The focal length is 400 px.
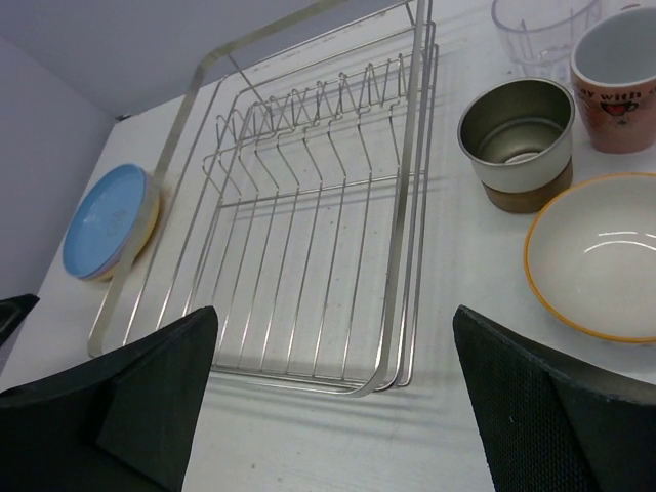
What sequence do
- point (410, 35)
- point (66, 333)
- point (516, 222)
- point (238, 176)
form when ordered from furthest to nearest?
1. point (66, 333)
2. point (238, 176)
3. point (410, 35)
4. point (516, 222)

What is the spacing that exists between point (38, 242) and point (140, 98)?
1.180ft

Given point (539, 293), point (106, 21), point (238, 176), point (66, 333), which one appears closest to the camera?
point (539, 293)

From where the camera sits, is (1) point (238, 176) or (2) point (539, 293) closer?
(2) point (539, 293)

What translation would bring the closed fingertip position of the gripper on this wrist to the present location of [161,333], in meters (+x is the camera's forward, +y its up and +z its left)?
(-0.041, -0.004, 0.046)

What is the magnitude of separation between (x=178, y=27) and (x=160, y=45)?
0.07 meters

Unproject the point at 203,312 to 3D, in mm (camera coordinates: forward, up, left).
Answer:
(132, -20, 43)

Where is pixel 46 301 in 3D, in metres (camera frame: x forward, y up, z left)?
(0.707, -0.088, 0.514)

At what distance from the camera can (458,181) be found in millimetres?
382

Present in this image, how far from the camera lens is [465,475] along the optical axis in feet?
0.92

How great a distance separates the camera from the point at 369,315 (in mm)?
371

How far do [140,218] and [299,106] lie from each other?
263 mm

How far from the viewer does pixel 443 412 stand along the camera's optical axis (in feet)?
1.00

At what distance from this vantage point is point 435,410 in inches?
12.13

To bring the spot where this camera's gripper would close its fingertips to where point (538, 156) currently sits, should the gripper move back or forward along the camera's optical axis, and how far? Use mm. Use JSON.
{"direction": "forward", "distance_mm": 115}

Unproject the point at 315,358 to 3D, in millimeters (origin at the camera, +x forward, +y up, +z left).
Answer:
(378, -99, 20)

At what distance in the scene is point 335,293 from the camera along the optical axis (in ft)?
1.31

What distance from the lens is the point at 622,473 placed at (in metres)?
0.06

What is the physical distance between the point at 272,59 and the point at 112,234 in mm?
383

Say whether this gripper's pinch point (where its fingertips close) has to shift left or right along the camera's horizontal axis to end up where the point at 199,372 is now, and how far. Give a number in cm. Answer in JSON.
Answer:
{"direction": "left", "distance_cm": 4.1}

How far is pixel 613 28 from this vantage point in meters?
0.28

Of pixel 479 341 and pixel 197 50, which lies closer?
pixel 479 341

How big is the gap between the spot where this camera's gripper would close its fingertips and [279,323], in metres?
0.28

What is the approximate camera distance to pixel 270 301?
44.0cm

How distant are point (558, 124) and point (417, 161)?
0.453ft

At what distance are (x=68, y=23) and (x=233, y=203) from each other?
1.633 feet

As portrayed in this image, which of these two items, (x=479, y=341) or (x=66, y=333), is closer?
(x=479, y=341)
